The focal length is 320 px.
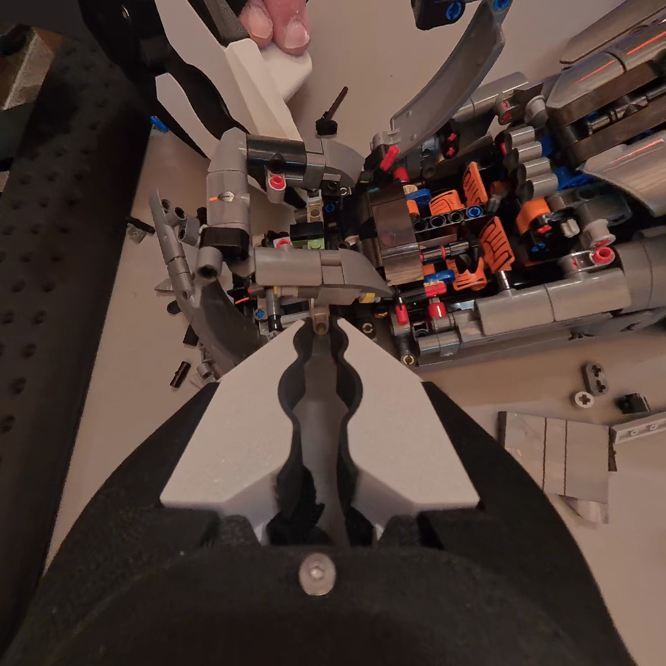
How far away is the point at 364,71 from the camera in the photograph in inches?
9.66

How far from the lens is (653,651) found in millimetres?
122

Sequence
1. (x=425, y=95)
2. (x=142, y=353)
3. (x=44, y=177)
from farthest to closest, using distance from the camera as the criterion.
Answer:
1. (x=44, y=177)
2. (x=142, y=353)
3. (x=425, y=95)

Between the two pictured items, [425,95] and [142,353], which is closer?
[425,95]

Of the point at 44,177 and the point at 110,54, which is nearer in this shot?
the point at 110,54

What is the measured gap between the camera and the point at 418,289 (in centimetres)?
14.5

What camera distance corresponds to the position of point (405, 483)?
6.6 centimetres

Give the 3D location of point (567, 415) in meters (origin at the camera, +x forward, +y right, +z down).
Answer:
(0.154, 0.110, 0.039)

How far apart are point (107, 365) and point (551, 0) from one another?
1.251 feet

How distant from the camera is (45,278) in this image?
0.20m

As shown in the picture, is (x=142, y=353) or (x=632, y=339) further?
(x=142, y=353)

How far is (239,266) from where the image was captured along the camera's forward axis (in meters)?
0.12

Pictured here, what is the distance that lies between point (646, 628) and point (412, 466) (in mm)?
148

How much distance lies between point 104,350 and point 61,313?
31mm

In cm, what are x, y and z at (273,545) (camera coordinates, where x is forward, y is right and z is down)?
(14.7, -2.8, 10.2)

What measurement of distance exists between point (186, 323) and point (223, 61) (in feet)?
0.43

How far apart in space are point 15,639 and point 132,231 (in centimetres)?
23.9

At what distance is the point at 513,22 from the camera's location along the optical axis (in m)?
0.24

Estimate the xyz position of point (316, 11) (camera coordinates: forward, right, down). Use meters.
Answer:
(0.274, -0.014, -0.256)

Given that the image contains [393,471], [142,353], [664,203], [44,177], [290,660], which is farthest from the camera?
[44,177]

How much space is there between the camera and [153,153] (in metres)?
0.25

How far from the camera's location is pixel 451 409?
0.09 meters

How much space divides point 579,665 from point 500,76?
288 mm
